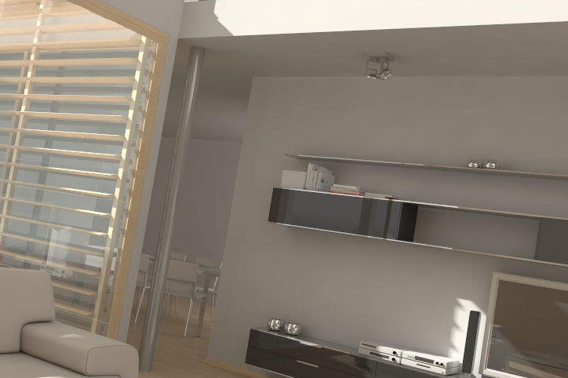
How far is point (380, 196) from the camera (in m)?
5.466
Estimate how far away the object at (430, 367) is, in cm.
509.8
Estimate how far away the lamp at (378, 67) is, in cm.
516.2
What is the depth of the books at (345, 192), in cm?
562.7
